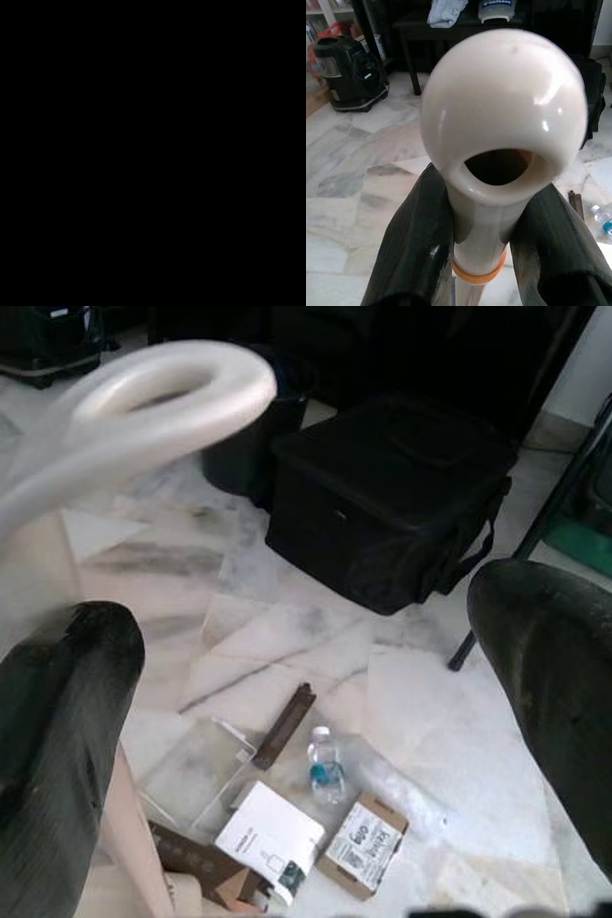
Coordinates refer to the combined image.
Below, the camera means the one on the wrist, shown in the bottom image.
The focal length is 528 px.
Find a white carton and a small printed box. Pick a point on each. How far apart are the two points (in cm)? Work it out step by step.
White carton: at (271, 829), depth ≈ 73.3 cm
Small printed box: at (362, 842), depth ≈ 72.8 cm
Difference across the image ≈ 12.7 cm
Depth difference = 73.3 − 72.8 = 0.5 cm
Distance = √(difference across the image² + depth difference²) = √(12.7² + 0.5²) = 12.7 cm
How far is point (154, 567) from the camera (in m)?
1.093
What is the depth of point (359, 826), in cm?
74.1
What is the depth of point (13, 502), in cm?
7.3
